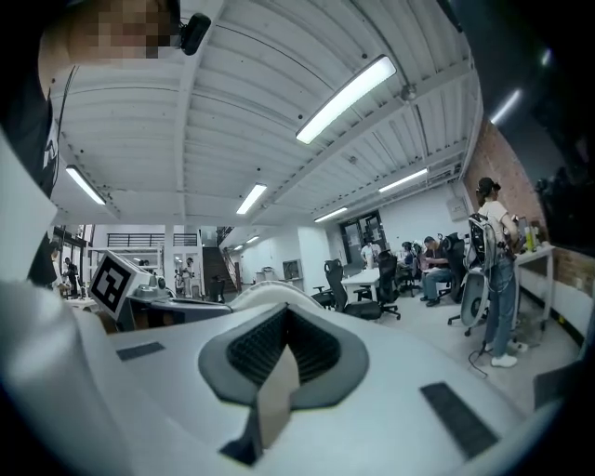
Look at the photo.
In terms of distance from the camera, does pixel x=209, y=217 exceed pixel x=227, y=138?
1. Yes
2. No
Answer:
1
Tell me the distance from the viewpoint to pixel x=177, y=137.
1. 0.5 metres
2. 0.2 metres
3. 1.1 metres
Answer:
3
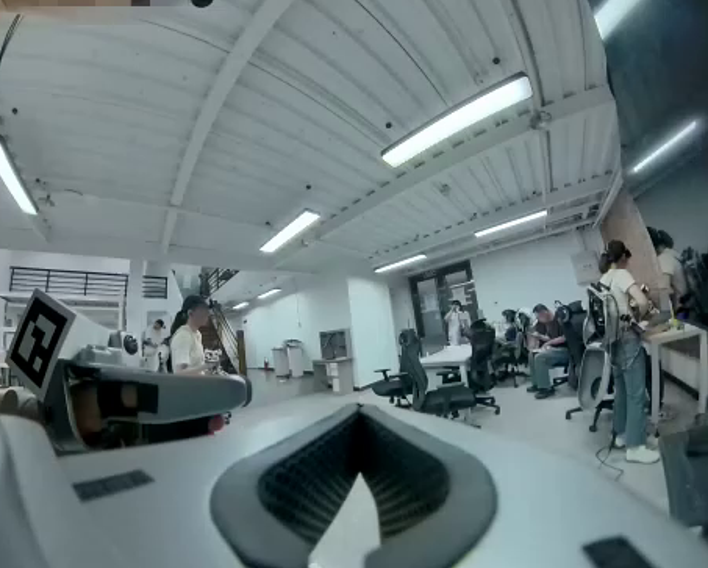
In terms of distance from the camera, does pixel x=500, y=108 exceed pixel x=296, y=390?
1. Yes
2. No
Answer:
2
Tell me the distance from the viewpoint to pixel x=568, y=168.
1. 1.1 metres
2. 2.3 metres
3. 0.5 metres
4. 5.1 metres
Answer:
2
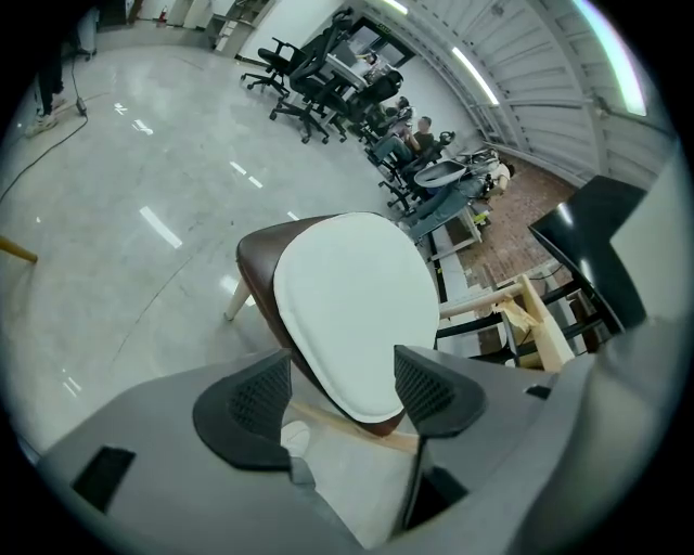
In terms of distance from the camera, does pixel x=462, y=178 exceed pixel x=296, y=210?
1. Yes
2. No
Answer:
1
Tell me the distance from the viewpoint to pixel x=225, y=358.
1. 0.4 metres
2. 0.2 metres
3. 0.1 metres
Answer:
1
